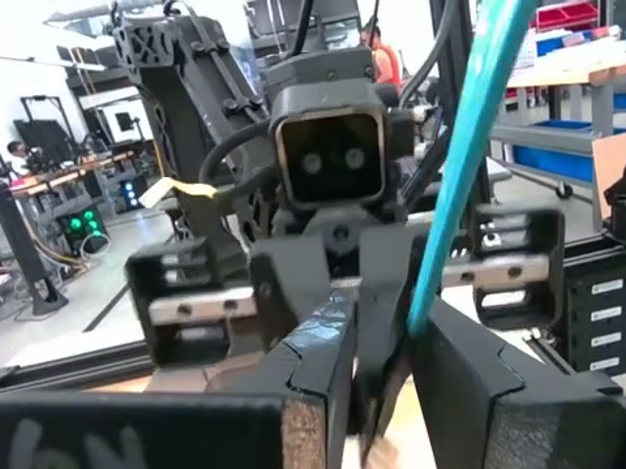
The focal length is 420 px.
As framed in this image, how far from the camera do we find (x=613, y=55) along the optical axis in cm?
213.4

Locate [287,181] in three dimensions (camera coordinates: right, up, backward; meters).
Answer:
(-0.012, 0.025, -0.202)

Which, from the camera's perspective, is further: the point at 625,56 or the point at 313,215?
the point at 625,56

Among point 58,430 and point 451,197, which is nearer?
point 58,430

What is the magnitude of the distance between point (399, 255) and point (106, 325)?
319.8 cm

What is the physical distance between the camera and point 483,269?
0.184 meters

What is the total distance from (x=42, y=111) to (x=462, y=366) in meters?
6.172

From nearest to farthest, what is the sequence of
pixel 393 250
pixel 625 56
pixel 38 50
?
pixel 393 250 → pixel 625 56 → pixel 38 50

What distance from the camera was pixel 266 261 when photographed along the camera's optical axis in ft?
0.597

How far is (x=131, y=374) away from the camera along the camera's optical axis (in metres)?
0.584

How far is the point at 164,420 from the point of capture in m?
0.037

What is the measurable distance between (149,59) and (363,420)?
41.1 cm

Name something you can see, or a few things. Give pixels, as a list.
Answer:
- teal fork [461, 143]

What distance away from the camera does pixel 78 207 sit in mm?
4943

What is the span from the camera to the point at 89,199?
5.102 metres

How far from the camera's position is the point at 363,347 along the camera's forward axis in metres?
0.140

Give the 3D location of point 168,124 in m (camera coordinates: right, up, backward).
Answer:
(-0.153, 0.118, -0.464)

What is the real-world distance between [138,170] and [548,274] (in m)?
6.136
